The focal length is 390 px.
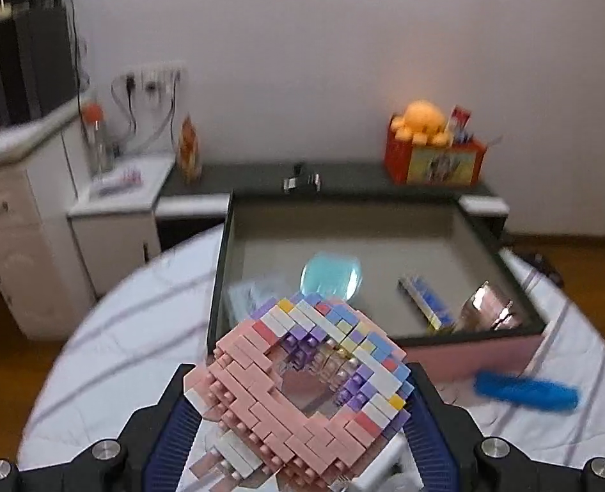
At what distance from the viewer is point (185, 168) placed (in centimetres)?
128.1

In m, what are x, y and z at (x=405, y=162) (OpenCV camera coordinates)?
(0.351, -0.288, 1.295)

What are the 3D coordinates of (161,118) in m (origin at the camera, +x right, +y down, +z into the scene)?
(-0.512, -0.474, 1.329)

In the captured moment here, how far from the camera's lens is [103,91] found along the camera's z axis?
1.24 m

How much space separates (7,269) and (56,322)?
0.861 ft

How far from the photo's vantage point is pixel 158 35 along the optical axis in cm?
116.5

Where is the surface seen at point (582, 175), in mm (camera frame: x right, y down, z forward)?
(1406, -375, 1595)

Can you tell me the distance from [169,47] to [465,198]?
1158 mm

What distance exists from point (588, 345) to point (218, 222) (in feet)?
3.40

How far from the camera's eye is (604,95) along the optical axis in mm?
1352

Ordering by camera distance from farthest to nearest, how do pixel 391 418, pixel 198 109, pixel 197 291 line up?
pixel 198 109
pixel 197 291
pixel 391 418

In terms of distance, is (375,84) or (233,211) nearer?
(233,211)

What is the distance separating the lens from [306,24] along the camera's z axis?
1.20 metres

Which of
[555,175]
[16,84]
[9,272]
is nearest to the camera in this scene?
[16,84]

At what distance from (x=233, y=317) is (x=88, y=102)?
1246mm

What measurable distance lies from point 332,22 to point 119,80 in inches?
30.62

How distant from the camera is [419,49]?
1271mm

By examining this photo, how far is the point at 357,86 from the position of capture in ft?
4.41

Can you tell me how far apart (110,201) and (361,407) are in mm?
1227

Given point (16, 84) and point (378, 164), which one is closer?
point (16, 84)

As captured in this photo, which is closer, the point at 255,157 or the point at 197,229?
the point at 197,229

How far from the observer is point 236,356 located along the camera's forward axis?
97mm

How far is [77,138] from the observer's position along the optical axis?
1.15 metres
